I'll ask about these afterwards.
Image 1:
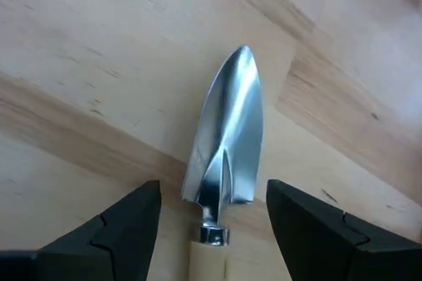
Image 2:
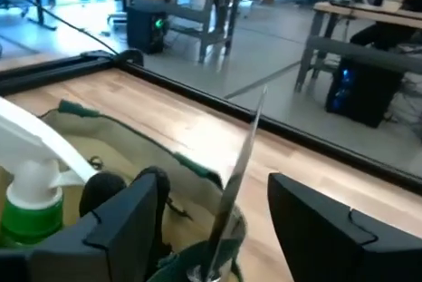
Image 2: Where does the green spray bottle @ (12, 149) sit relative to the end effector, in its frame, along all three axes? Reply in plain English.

The move is 9.8 cm to the left, 0.1 cm up and 3.6 cm forward.

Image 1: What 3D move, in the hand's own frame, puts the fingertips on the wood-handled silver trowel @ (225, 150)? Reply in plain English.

Roughly 0.2 cm to the right, 1.7 cm up and 0.6 cm forward.

